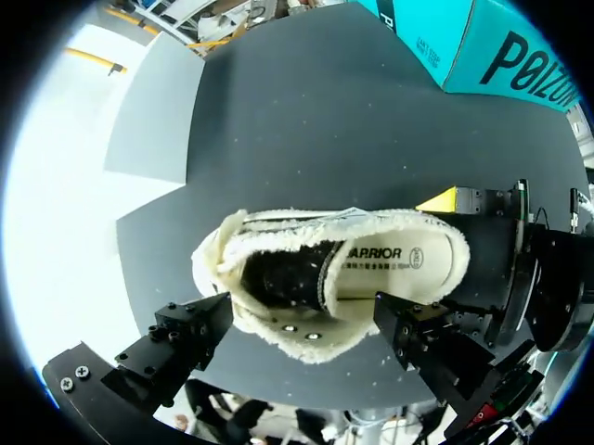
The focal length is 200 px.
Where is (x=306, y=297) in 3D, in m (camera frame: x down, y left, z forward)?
(0.047, -0.003, 0.128)

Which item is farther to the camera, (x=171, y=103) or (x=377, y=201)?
(x=171, y=103)

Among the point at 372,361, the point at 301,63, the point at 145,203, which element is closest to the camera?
the point at 372,361

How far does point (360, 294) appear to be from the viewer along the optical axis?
6.20 inches

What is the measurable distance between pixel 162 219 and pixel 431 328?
37.2 centimetres

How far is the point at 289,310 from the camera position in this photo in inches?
5.38

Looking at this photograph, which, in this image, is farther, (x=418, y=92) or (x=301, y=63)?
(x=301, y=63)

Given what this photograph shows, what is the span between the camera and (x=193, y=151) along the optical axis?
25.3 cm

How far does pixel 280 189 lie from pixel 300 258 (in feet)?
0.326

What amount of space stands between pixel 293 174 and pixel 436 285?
0.173 metres

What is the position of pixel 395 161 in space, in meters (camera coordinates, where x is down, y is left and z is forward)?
(-0.064, -0.090, 0.168)

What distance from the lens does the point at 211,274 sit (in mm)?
134

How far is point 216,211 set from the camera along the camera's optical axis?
23.5cm

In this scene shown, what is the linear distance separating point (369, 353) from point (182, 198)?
0.328 meters

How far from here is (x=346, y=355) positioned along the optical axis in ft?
0.600

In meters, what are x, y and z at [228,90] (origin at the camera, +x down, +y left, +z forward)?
(-0.214, 0.115, 0.234)

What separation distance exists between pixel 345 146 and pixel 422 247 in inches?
4.79

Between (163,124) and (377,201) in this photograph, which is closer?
(377,201)

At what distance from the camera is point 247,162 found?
0.220 m

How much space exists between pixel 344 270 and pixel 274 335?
84mm

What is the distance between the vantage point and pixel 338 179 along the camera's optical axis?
0.612 ft

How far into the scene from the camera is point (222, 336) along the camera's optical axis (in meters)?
0.087

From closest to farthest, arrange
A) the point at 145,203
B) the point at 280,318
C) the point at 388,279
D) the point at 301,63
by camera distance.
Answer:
the point at 280,318, the point at 388,279, the point at 301,63, the point at 145,203
